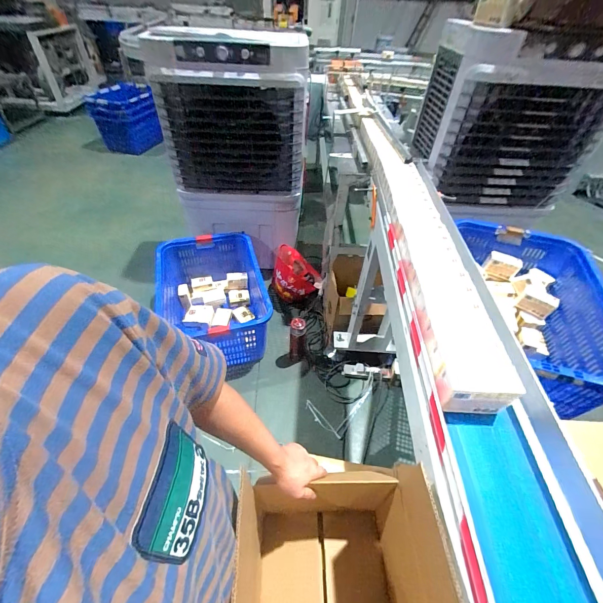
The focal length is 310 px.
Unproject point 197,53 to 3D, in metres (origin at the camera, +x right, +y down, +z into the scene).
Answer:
(-0.369, -0.877, 1.087)

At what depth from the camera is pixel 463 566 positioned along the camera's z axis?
1.280 ft

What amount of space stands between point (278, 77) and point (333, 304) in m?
1.04

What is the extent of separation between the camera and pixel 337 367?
5.123 feet

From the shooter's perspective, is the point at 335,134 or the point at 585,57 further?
the point at 335,134

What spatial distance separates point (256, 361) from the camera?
5.131ft

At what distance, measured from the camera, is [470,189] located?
1.38 m

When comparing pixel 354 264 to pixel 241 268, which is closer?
pixel 354 264

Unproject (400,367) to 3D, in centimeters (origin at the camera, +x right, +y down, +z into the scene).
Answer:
(47.8, 31.9, 148.8)

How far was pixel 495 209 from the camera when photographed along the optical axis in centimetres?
144.3

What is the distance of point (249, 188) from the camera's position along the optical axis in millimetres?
1569

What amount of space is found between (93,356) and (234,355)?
1298mm

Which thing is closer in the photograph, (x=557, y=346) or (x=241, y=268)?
(x=557, y=346)

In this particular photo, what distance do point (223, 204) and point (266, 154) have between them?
13.87 inches

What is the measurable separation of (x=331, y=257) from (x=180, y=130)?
0.87 meters

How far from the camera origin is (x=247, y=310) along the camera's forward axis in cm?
173.6

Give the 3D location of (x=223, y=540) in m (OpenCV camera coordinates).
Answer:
(-0.086, 0.262, 0.336)

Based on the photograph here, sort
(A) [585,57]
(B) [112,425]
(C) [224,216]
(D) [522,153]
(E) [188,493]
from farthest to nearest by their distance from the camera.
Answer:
(C) [224,216] → (D) [522,153] → (A) [585,57] → (E) [188,493] → (B) [112,425]

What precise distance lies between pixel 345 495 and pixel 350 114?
4.978 ft

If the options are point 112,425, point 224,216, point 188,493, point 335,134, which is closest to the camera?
point 112,425

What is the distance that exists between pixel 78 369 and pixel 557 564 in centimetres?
66.0

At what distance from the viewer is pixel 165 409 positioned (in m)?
0.28

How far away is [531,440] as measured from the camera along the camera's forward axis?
509 millimetres
